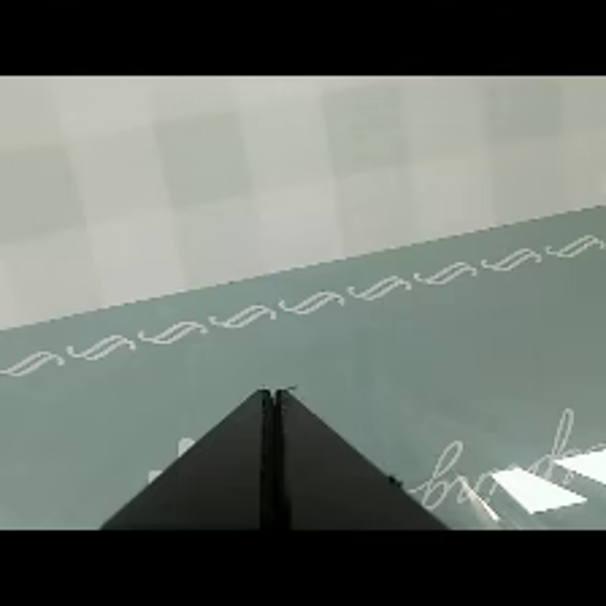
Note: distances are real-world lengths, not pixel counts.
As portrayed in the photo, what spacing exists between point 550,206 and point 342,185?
109mm

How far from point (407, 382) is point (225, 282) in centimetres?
10.8

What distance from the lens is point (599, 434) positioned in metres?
0.36

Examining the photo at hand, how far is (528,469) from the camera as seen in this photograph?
358 mm

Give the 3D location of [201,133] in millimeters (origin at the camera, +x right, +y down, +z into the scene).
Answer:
(-37, -82, 297)

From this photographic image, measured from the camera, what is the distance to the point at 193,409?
32.4 cm

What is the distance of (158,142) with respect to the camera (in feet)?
0.97

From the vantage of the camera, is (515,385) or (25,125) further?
(515,385)

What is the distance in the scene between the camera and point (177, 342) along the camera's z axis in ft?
1.04

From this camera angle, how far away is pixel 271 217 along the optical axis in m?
0.31

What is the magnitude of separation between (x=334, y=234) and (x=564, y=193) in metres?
0.12

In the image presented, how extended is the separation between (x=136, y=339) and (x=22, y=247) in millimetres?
66

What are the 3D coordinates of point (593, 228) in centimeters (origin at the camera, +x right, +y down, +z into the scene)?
(16.0, -4.4, 33.4)

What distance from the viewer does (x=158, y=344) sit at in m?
0.32

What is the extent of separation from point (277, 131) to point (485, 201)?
109 millimetres

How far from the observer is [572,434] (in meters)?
0.36

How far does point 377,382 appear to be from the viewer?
13.19 inches

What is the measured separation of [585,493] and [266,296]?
0.21m

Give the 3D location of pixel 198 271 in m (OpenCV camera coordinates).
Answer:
(-0.040, -0.020, 0.310)

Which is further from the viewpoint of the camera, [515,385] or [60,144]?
[515,385]
